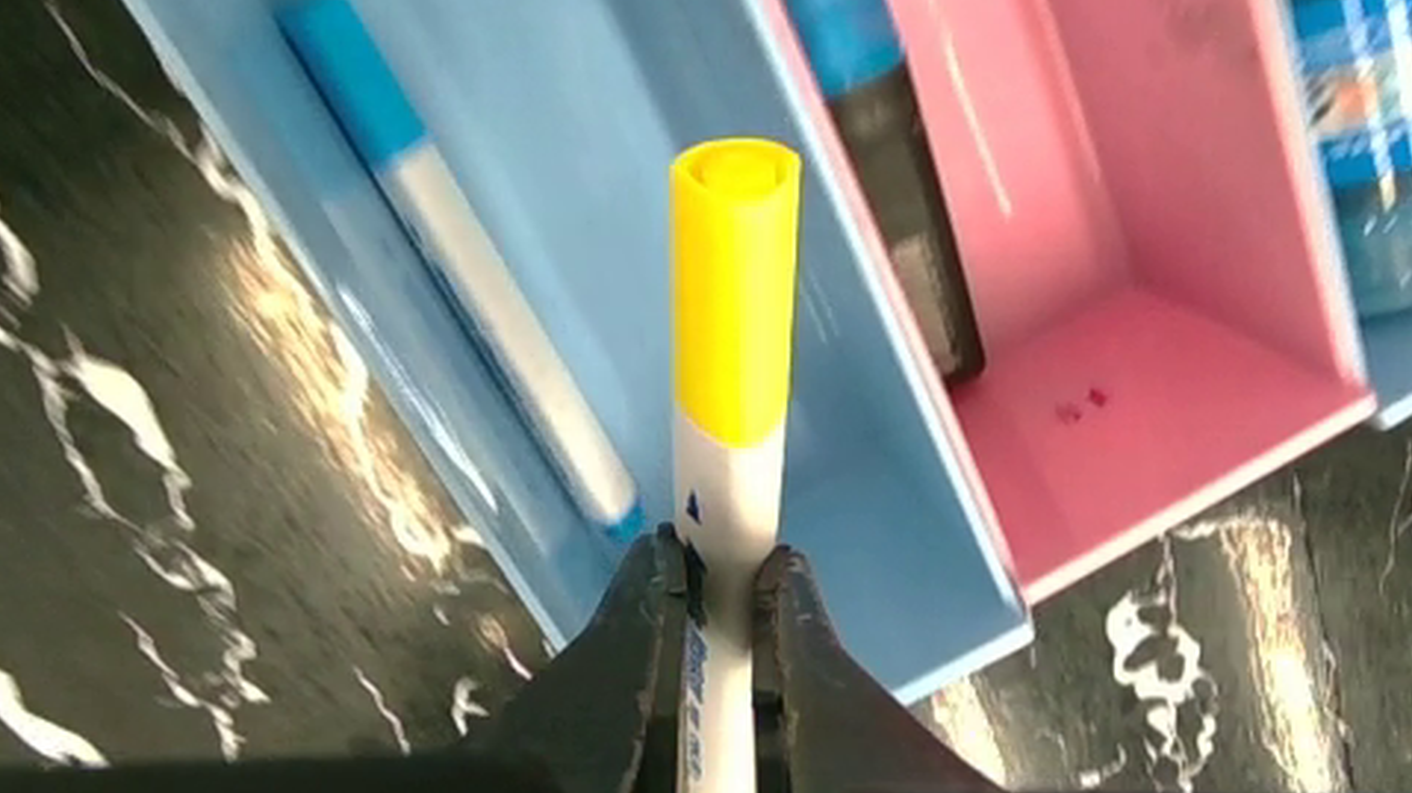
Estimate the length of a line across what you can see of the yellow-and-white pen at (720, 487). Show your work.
Actual size ≈ 1.3 cm
Endpoints: (676, 487), (779, 487)
Size in the image = 779 - 676 = 103 px
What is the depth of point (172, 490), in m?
0.237
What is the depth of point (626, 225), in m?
0.235
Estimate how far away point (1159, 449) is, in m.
0.223
